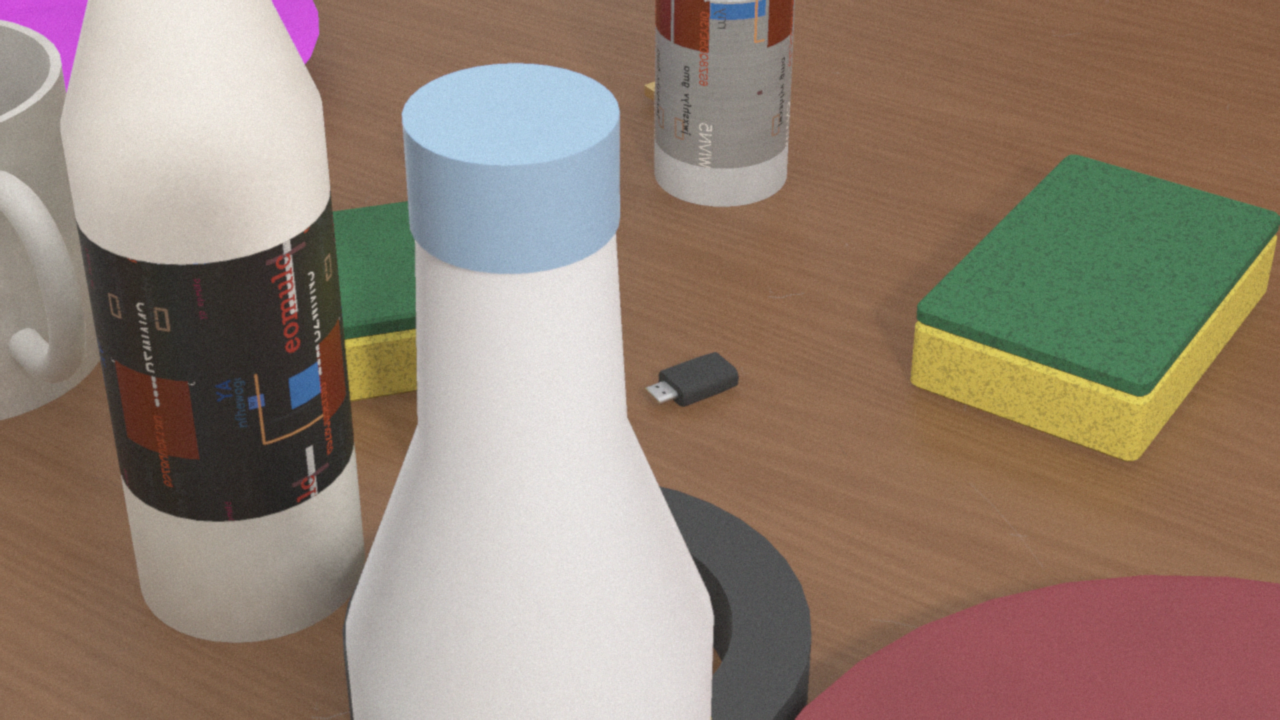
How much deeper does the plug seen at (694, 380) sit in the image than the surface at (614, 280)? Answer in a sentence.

That's about 32 cm.

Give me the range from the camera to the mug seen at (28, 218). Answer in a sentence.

It's about 57 cm away.

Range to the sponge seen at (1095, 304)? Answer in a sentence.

It's 62 cm away.

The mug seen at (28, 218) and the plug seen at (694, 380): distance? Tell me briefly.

roughly 20 cm

